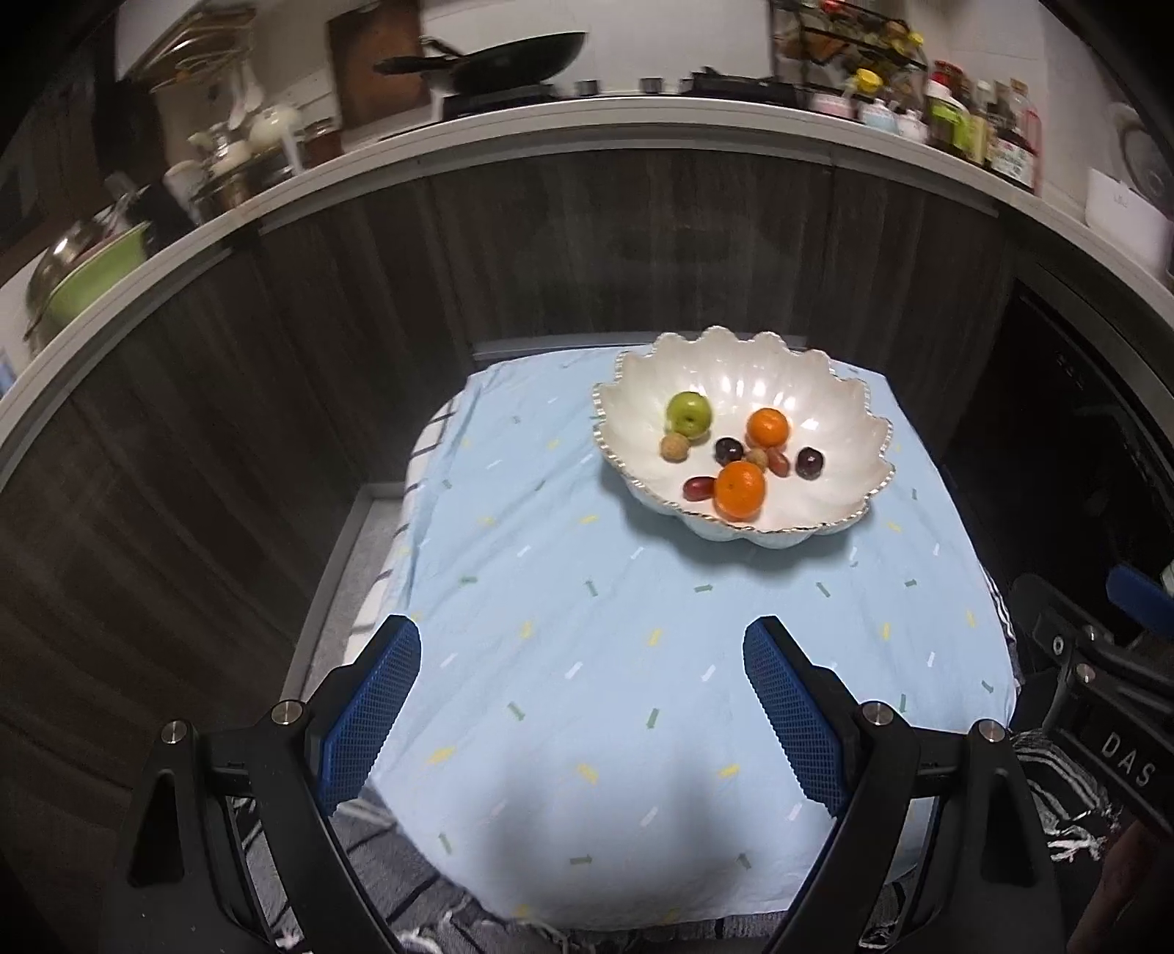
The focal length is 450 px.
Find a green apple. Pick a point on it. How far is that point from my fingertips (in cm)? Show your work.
Where the fingertips would meet: at (581, 617), depth ≈ 13.1 cm
Green apple: at (690, 415), depth ≈ 42.2 cm
Forward = object depth - fingertip depth = 42.2 - 13.1 = 29.1 cm
Right of the fingertips ≈ 10.5 cm
Down from the fingertips ≈ -11.6 cm
Straight-line distance = sqrt(forward^2 + right^2 + down^2) = sqrt(29.1^2 + 10.5^2 + (-11.6)^2) = 33.0 cm
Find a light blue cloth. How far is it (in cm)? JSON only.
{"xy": [580, 756], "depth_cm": 26.8}
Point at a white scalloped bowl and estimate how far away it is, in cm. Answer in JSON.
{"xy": [760, 372], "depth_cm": 47.0}
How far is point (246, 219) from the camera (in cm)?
50.3
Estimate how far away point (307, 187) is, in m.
0.48
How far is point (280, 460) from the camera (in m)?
0.73
